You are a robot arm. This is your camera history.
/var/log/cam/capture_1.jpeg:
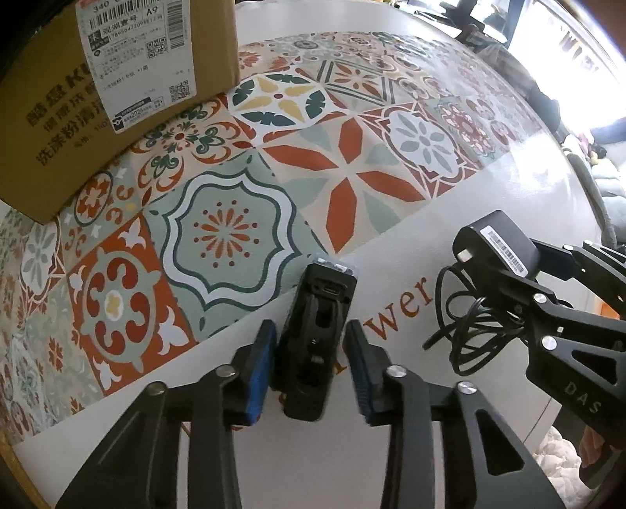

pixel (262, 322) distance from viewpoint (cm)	11.7
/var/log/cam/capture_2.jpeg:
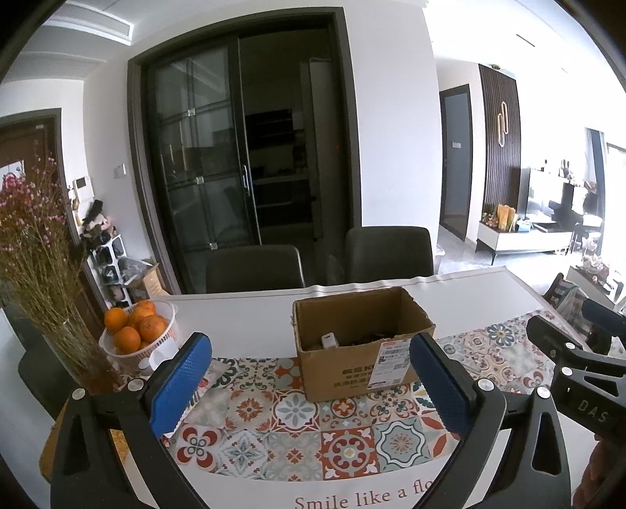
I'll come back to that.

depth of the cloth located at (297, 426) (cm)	37.4
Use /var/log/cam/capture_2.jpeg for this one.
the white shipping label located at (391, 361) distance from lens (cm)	37.9
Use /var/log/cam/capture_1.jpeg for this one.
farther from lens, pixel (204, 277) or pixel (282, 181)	pixel (282, 181)
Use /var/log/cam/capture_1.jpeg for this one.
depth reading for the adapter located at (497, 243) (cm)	10.4
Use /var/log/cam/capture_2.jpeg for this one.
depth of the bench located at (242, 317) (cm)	68.1
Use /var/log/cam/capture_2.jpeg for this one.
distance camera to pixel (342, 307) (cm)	49.2
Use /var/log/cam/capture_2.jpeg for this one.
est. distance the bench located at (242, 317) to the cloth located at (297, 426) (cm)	38.3
